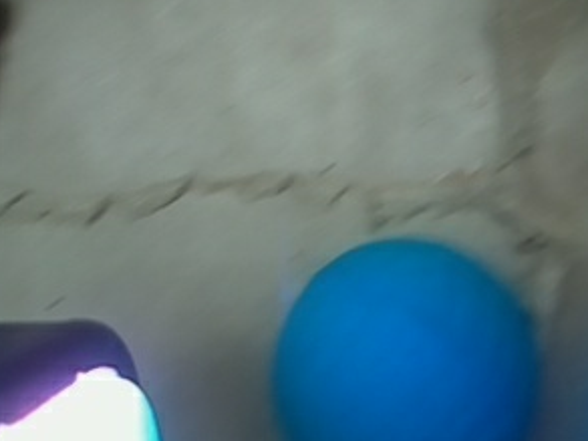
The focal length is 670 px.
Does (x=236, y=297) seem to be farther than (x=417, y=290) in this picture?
Yes

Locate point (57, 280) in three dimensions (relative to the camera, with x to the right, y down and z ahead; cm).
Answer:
(-4.4, 1.1, 12.8)

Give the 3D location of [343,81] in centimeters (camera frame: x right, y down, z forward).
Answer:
(0.9, -2.5, 12.0)

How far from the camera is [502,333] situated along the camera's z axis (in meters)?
0.097

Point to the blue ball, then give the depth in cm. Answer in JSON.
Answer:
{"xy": [405, 379], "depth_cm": 9.3}

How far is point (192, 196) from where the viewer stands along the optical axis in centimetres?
12.5

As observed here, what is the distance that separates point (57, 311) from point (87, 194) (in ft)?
0.072

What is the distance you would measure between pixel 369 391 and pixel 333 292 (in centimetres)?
1.5

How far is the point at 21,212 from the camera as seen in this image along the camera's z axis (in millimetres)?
128

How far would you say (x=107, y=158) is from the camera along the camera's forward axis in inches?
4.97

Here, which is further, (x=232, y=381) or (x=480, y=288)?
(x=232, y=381)

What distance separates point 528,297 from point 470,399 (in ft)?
0.102

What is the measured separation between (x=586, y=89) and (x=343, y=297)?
0.184ft

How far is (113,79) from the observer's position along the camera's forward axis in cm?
12.5

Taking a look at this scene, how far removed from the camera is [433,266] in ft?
0.327

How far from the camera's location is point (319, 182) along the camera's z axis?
0.122m

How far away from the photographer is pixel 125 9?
12.4 centimetres

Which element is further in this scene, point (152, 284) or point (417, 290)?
point (152, 284)
